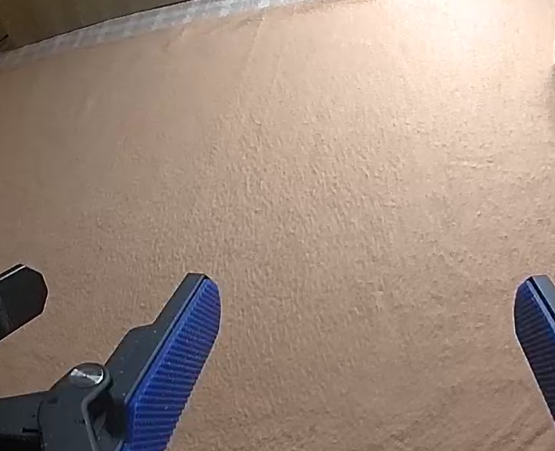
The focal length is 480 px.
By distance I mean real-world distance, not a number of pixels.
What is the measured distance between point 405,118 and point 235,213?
0.14 m

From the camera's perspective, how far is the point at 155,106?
1.438 feet

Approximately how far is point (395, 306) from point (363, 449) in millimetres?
85

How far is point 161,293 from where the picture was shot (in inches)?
13.00

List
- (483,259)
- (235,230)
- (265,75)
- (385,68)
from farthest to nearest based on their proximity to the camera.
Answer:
(265,75) > (385,68) > (235,230) > (483,259)

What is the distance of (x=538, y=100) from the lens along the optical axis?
0.974ft

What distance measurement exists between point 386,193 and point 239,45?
23.5 centimetres

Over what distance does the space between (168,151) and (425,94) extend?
0.717ft

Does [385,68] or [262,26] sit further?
[262,26]

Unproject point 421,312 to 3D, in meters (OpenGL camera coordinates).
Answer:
(0.080, -0.052, -0.260)

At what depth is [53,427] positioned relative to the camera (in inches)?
2.72

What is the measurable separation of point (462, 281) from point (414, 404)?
0.08m

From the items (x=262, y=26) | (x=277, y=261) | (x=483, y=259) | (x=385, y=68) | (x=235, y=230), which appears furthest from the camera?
(x=262, y=26)

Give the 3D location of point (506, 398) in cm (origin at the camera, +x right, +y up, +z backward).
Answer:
(11.6, -9.6, -21.9)

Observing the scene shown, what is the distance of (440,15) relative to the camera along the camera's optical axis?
374 mm

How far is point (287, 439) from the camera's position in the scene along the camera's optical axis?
25.1 centimetres

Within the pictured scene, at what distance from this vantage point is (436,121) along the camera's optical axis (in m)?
0.32

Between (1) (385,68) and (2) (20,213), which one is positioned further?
(2) (20,213)

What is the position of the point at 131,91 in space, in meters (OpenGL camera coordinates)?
(-0.157, 0.133, -0.468)

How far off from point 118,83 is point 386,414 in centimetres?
42.2

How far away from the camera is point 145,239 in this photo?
14.16 inches

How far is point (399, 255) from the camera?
0.28 metres
